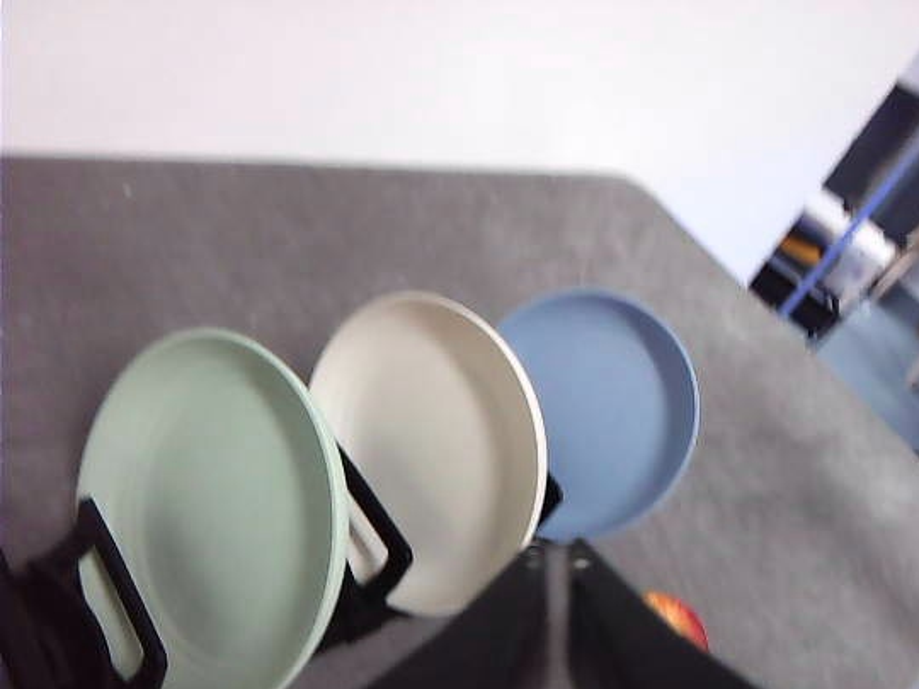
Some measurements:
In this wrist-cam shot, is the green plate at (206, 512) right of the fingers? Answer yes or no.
No
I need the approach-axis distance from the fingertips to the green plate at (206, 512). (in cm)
Approximately 26.7 centimetres
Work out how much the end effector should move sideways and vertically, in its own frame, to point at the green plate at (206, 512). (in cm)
Left 19.0 centimetres, down 12.8 centimetres
